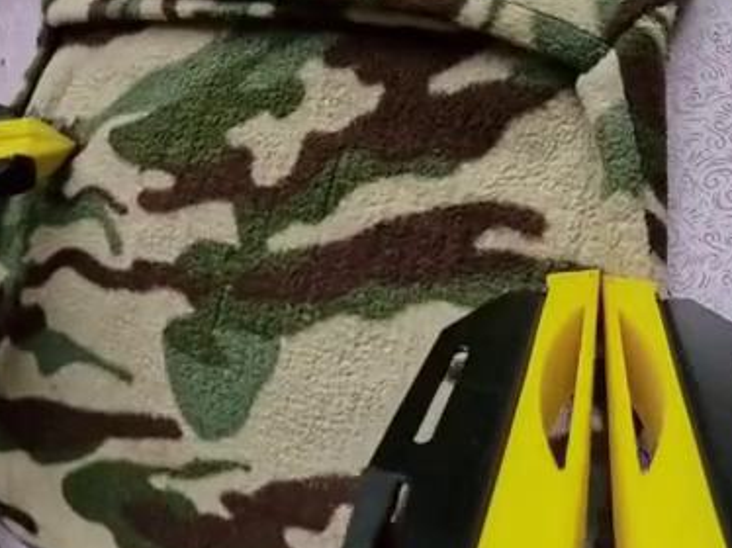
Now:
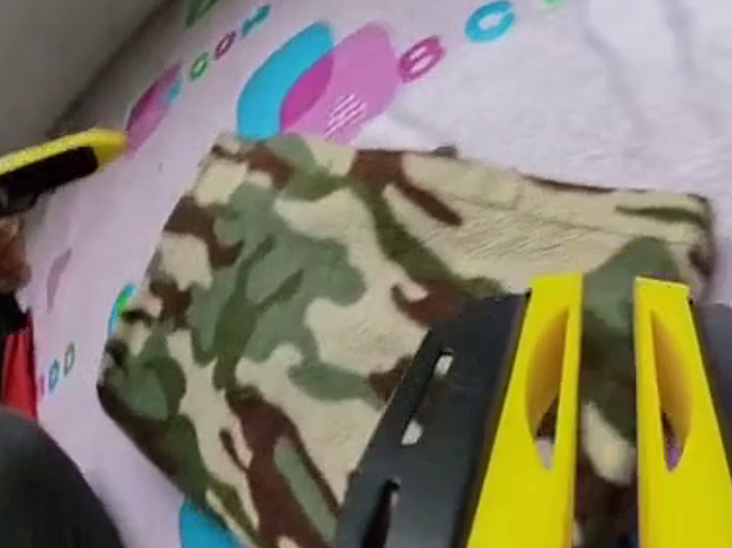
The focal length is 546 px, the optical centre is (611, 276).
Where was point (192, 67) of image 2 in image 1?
out of view
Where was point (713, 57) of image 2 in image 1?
out of view
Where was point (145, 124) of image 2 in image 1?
out of view
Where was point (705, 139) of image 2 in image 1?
out of view
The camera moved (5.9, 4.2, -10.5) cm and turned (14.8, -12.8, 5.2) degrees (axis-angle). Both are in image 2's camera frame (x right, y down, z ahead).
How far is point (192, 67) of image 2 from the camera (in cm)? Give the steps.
Same point in image 1: out of view, so can't triangulate
Estimated depth ≈ 58.5 cm
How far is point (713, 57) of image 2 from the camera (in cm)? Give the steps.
Same point in image 1: out of view, so can't triangulate
Estimated depth ≈ 32.8 cm
